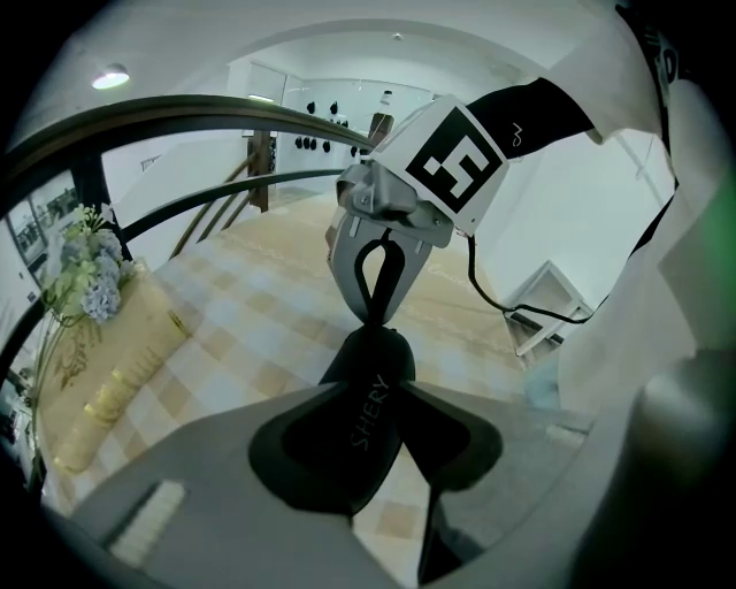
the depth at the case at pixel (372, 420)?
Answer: 9.6 centimetres
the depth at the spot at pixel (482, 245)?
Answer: 161.9 centimetres
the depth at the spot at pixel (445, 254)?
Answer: 41.7 centimetres
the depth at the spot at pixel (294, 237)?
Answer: 31.2 centimetres
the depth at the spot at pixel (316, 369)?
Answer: 15.5 centimetres
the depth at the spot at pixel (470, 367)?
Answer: 19.2 centimetres
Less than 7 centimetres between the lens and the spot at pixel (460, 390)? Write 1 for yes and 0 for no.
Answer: 0
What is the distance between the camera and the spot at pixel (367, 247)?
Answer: 13.9 centimetres
